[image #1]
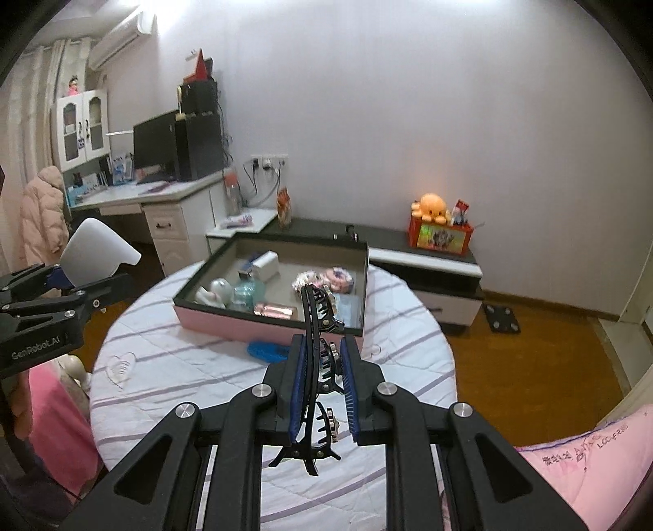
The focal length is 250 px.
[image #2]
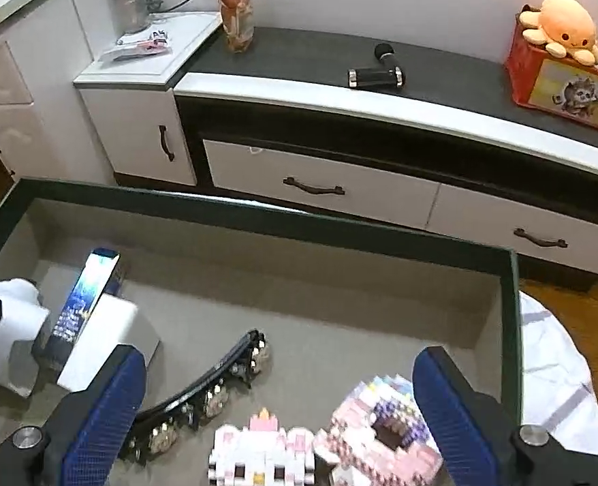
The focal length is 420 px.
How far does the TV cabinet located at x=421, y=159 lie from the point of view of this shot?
89.3 cm
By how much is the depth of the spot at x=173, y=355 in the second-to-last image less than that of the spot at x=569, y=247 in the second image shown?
60.6 cm
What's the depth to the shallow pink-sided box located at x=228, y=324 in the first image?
32.4 cm
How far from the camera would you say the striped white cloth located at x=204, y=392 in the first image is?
26.8 cm
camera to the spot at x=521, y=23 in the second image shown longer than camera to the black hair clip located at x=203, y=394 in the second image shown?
yes
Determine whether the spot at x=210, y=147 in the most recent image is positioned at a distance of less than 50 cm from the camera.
no
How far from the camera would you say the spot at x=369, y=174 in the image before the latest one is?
129.1 cm
